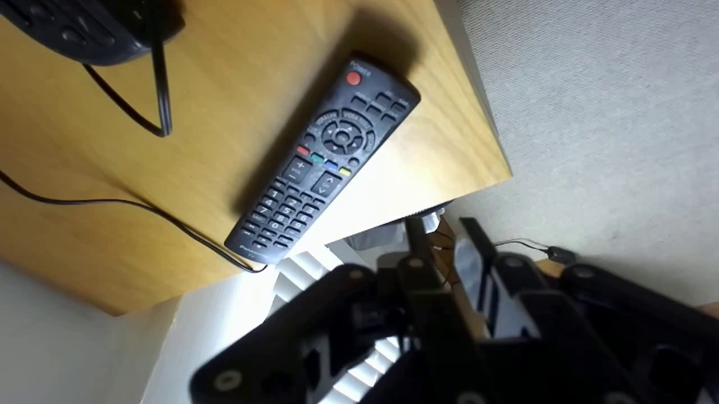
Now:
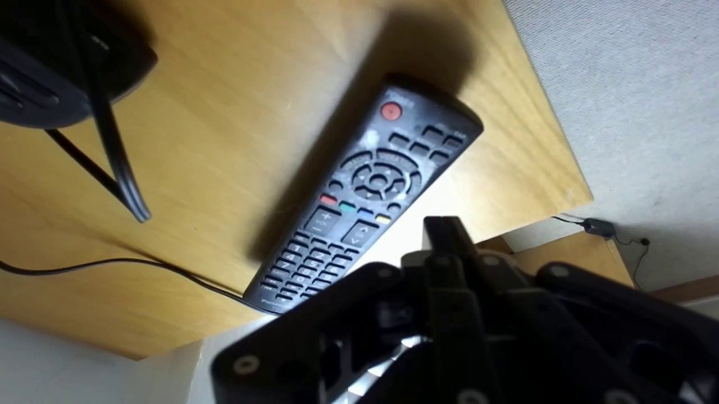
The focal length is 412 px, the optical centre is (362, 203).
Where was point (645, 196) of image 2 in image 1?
[603, 229]
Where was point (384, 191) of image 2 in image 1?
[346, 145]
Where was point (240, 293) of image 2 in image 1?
[221, 244]
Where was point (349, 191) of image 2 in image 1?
[320, 143]
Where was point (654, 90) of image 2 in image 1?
[612, 130]
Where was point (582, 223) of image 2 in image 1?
[546, 250]
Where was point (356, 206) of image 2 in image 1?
[324, 158]
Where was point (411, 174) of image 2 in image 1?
[367, 132]
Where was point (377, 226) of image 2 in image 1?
[340, 178]
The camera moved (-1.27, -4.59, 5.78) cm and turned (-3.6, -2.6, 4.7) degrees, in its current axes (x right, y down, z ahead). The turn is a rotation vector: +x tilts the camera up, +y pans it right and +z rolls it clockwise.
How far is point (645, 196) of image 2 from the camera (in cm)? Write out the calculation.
Match in image 1: (603, 229)
Lens distortion: small
Without the rotation = (603, 229) rotated by (3.6, 2.6, -4.7) degrees = (629, 182)
Shift in x = 629 - 645 = -16 px
Pixels from centre = 629 - 362 = 267 px
Depth = (focal length * move right - pixels from centre * move ahead) / shift = (412 * (-1.27) - 267 * 5.78) / (-16) = (-523.24 - 1543.26) / (-16) = -2066.5 / (-16) = 129.2 cm
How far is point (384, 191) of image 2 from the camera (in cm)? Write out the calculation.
Match in image 1: (346, 145)
Lens distortion: small
Without the rotation = (346, 145) rotated by (3.6, 2.6, -4.7) degrees = (359, 119)
Shift in y = 119 - 191 = -72 px
Pixels from centre = 119 - 203 = -84 px
Depth = (focal length * move down - pixels from centre * move ahead) / shift = (412 * (-4.59) - (-84) * 5.78) / (-72) = (-1891.08 - (-485.52)) / (-72) = -1405.56 / (-72) = 19.5 cm
